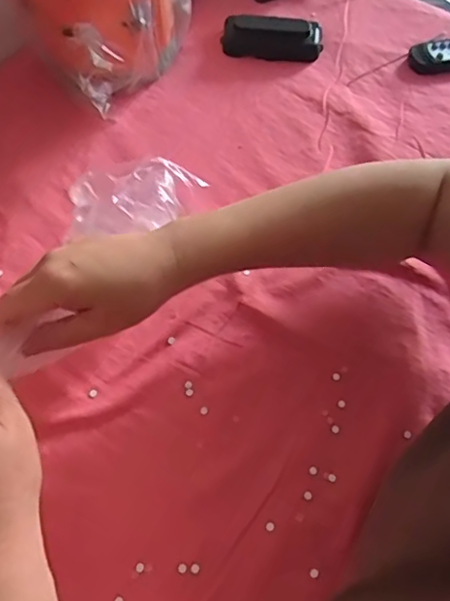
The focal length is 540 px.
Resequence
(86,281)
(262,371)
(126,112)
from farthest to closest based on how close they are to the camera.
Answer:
(126,112) > (262,371) > (86,281)

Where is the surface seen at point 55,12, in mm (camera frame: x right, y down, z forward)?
(-150, -256, 477)

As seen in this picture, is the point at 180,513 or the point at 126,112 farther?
the point at 126,112

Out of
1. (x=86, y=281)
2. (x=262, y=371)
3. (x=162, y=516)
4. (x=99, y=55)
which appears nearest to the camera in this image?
(x=86, y=281)

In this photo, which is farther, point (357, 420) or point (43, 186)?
point (43, 186)

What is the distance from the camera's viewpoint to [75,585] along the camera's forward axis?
363 millimetres

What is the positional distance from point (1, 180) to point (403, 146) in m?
0.381

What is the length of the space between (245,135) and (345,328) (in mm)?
223

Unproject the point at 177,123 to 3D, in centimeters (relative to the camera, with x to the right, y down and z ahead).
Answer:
(-4.7, -17.8, 53.6)

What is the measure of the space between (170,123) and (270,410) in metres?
0.303

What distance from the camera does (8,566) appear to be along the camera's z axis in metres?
0.293

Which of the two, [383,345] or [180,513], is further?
[383,345]

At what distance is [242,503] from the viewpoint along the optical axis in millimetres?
378

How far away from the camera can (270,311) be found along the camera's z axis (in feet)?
1.442

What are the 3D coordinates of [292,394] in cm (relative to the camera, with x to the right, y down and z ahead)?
(5.1, 7.0, 40.8)

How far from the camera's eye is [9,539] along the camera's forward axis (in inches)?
11.73

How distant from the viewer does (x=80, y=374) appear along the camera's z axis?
0.427 metres

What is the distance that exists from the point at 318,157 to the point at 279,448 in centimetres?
27.5

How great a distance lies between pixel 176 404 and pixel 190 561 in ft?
0.341

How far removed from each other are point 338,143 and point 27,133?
1.004 ft

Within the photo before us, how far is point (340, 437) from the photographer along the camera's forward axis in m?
0.393

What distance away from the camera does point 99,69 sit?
50.7 centimetres

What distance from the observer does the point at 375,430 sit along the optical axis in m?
0.393
